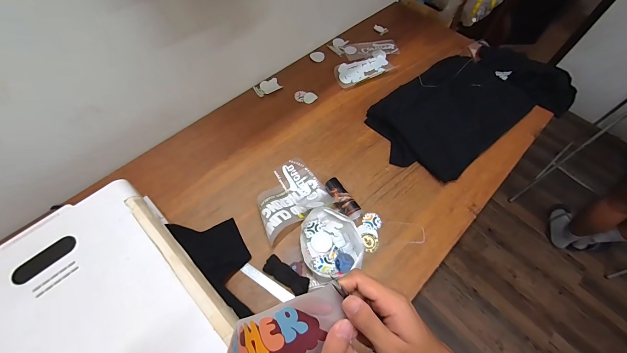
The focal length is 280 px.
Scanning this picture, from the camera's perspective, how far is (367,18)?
4.462 feet

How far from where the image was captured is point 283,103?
1063mm

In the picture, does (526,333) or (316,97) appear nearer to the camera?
(316,97)

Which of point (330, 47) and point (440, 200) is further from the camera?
point (330, 47)

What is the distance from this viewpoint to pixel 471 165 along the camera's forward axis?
0.932 metres

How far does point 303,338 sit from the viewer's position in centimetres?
24.7

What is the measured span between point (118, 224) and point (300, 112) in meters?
0.668

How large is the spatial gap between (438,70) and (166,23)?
99.4 cm

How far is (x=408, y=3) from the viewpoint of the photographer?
1.422 metres

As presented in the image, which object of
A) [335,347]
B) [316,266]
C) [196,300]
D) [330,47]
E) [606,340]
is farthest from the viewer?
[606,340]

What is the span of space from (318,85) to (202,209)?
25.68 inches

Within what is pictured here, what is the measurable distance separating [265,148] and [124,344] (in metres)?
0.631

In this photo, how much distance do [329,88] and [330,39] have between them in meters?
0.301

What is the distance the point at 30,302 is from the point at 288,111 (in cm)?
84.2

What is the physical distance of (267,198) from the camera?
2.698 ft

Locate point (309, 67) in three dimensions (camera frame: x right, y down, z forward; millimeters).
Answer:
(-19, -465, 1176)

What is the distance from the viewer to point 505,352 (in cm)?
135.4

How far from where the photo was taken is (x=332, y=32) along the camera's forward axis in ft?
4.084

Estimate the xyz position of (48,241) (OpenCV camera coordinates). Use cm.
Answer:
(-58.0, 14.1, 60.4)

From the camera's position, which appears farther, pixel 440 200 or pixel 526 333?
pixel 526 333

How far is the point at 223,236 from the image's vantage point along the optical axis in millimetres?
767

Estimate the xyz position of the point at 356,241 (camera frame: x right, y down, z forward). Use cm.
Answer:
(12.1, 18.2, 77.0)

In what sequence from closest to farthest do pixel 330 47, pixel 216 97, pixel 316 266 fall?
1. pixel 316 266
2. pixel 216 97
3. pixel 330 47
